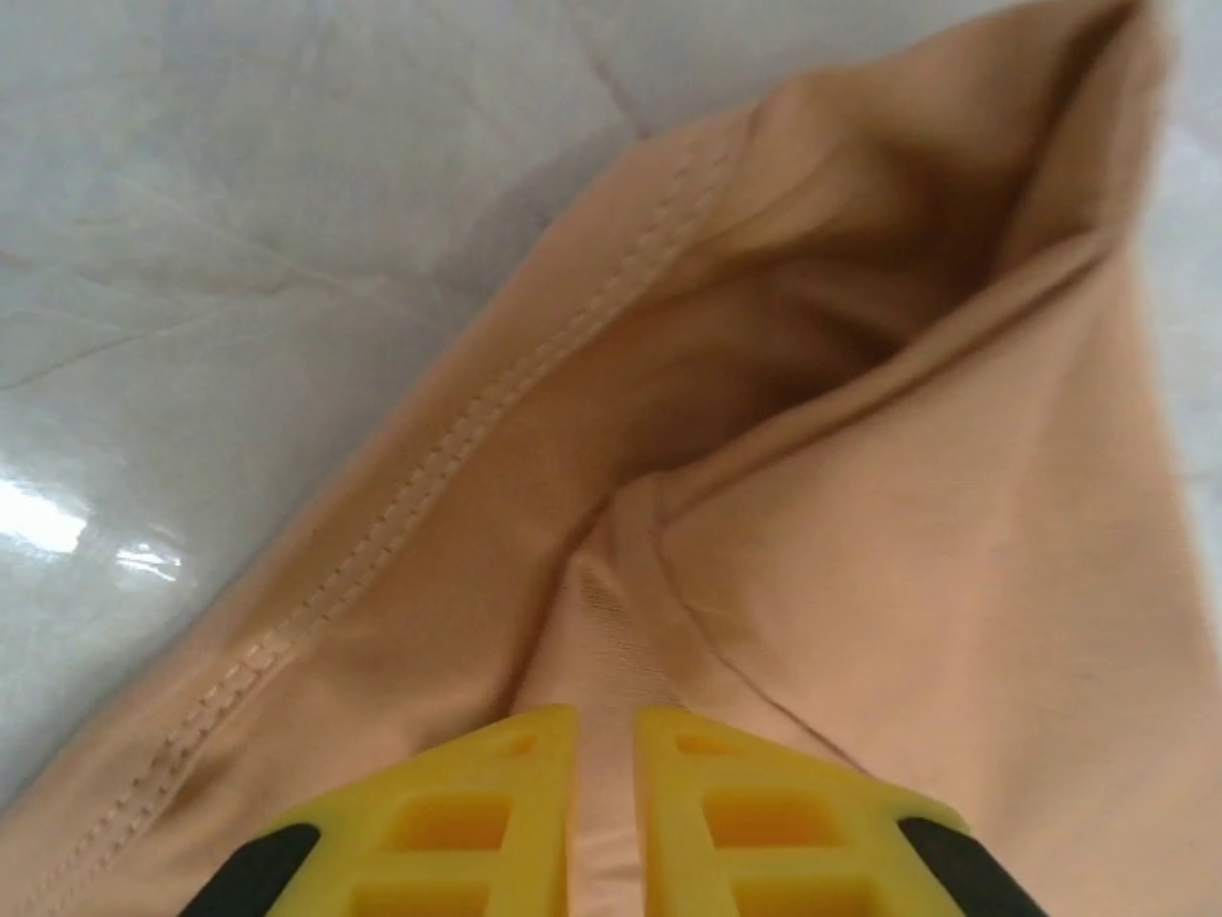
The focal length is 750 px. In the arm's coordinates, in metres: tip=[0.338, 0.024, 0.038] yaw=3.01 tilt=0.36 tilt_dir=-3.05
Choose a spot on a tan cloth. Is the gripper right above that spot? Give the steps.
Tan cloth: pixel (791, 457)
Where the gripper would land: (570, 677)
Offset right in the picture: about 0.031 m
Offset up in the picture: about 0.029 m
Picture right, in the arm's axes = (cos(yaw), sin(yaw)) = (cos(3.01), sin(3.01)) = (-0.991, 0.131)
Picture up, in the arm's axes = (-sin(yaw), cos(yaw)) = (-0.131, -0.991)
Move = offset right * picture right + offset up * picture up = 0.031 * (-0.991, 0.131) + 0.029 * (-0.131, -0.991) = (-0.035, -0.025) m
New position = tip + move = (0.338, 0.024) + (-0.035, -0.025) = (0.303, -0.001) m
Length of the move = sqrt((-0.035)^2 + (-0.025)^2) = 0.043 m
Lined up (within 0.02 m)? 0.043 >= 0.02, so no
